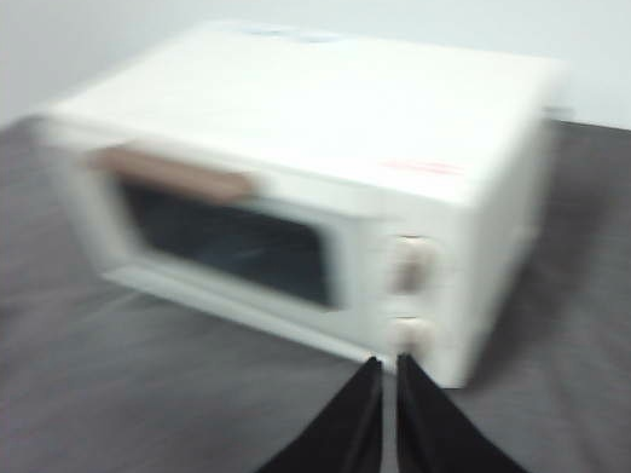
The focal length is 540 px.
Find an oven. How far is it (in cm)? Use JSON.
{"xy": [318, 184], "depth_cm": 33.8}
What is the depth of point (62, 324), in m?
0.527
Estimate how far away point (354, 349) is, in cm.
44.1
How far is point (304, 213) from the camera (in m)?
0.362
